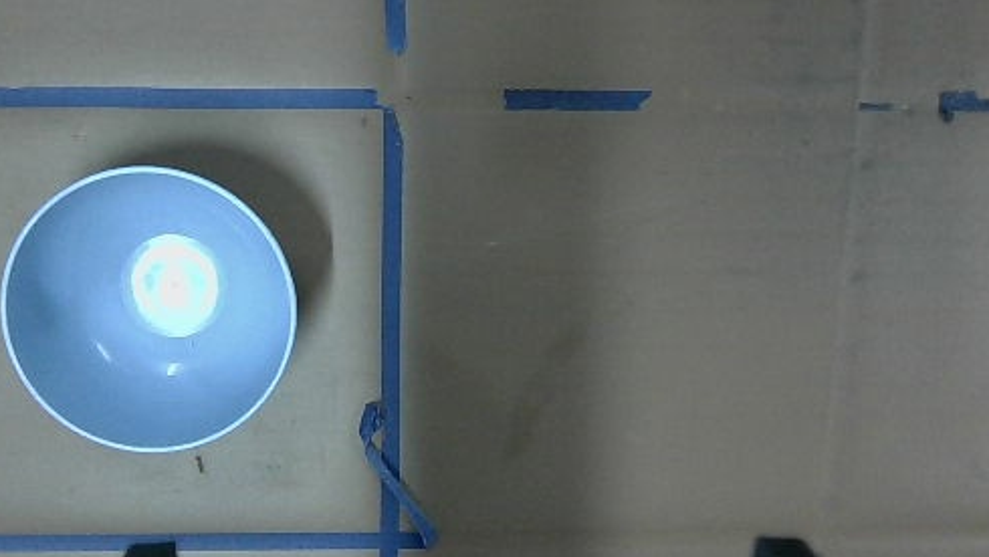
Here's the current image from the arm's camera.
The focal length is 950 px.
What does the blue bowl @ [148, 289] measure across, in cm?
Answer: 13.3 cm.
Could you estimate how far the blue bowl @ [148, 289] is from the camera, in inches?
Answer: 18.3 in.
